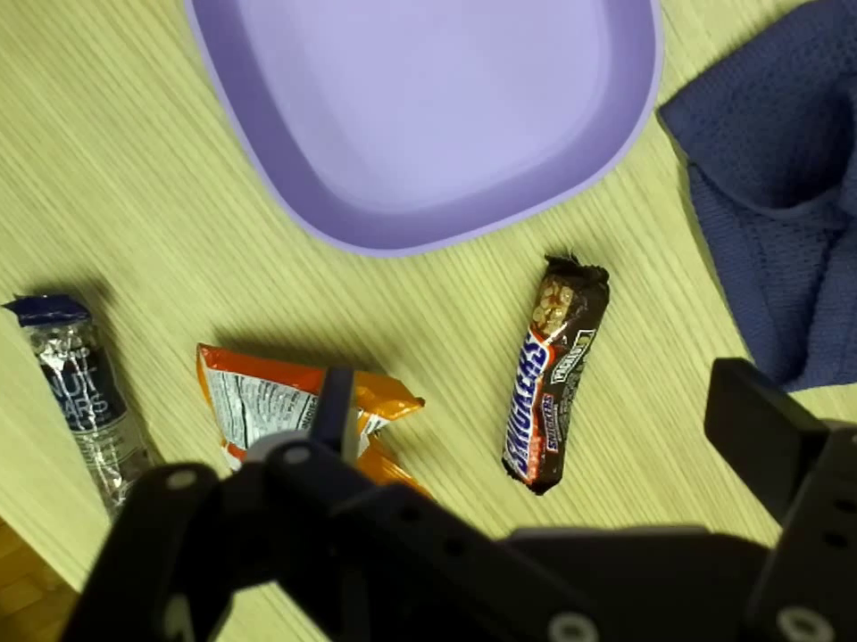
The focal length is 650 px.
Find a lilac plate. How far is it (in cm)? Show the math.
Pixel: (434, 114)
Edges: (237, 127), (640, 127)
Size in the image = 640 − 237 = 403 px
Actual size ≈ 18.0 cm
Distance = focal length × actual size ÷ size in the image = 650 × 18.0 ÷ 403 = 29.0 cm
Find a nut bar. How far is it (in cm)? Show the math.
Pixel: (572, 300)
Edges: (522, 482), (581, 265)
Size in the image = √((581 − 522)² + (482 − 265)²) = 225 px
Actual size ≈ 11.5 cm
Distance = focal length × actual size ÷ size in the image = 650 × 11.5 ÷ 225 = 33.2 cm
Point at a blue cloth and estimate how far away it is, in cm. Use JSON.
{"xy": [822, 126], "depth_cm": 29.5}
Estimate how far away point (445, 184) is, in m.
0.321
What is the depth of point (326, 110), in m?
0.312
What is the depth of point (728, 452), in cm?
15.3
